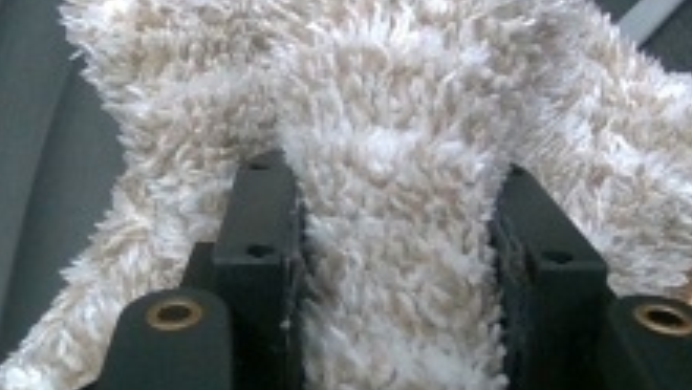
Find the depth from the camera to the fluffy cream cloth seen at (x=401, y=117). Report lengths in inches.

It's roughly 3.7 inches from the lens.

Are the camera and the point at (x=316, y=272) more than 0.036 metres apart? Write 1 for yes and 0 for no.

1

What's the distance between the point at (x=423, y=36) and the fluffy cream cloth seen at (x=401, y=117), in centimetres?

About 1.4 centimetres.

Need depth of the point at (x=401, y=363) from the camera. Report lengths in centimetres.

It's 8.3 centimetres away.

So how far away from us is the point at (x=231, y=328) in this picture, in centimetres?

Approximately 7.1 centimetres.

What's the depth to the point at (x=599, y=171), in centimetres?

Its depth is about 11.6 centimetres.

